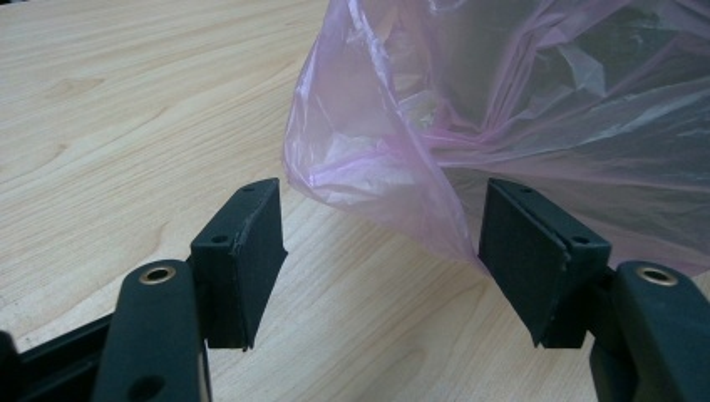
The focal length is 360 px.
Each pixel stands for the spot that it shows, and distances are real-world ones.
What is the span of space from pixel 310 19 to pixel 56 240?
0.989ft

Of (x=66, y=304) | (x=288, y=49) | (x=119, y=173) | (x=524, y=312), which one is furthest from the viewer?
(x=288, y=49)

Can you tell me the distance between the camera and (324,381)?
0.144 metres

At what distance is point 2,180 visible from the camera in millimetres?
198

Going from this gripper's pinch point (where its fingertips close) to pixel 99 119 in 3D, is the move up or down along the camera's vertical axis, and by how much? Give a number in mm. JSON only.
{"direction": "up", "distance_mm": 61}

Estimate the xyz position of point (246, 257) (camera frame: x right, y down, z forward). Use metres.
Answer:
(-0.024, 0.012, 0.079)

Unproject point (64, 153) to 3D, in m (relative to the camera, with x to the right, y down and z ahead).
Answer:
(-0.174, -0.029, 0.216)

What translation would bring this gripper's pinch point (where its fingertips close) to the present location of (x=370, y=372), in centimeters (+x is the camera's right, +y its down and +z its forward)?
(-0.3, 6.2, 3.4)

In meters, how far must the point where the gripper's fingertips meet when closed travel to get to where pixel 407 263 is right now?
0.076

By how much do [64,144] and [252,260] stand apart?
0.212 metres

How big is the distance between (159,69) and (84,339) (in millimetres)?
278

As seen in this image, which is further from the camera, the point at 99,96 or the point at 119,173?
the point at 99,96

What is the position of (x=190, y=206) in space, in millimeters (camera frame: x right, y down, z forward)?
(-89, 3, 196)

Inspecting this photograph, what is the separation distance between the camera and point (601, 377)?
6.6cm

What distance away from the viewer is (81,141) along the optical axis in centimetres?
22.3

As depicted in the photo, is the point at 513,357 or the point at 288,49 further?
the point at 288,49

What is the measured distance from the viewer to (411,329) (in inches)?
6.34

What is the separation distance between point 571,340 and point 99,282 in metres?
0.184

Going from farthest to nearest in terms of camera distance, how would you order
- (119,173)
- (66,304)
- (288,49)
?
(288,49) > (119,173) > (66,304)

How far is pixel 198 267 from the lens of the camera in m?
0.074

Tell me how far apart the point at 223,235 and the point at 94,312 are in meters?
0.121

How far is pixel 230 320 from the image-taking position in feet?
0.256

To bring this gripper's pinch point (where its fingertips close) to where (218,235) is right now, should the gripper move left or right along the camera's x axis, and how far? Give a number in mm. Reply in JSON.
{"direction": "left", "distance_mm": 39}

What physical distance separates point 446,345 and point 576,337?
0.086 meters

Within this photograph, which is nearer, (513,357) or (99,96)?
(513,357)

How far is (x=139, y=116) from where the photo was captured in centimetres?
24.4

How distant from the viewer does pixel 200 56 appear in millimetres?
304
